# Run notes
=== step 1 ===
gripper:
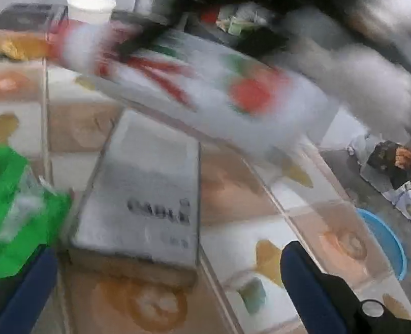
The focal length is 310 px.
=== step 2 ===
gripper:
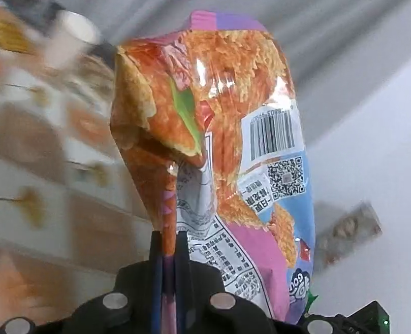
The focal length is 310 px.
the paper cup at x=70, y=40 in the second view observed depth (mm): 420
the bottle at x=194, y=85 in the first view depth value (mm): 168
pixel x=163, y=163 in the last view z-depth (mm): 106
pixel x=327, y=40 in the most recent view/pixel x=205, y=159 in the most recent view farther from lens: pixel x=327, y=40 in the most recent view
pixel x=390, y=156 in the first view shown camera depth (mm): 1276
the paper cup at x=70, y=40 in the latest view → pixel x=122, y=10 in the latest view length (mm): 667
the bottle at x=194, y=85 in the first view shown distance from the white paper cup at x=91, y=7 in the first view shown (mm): 320
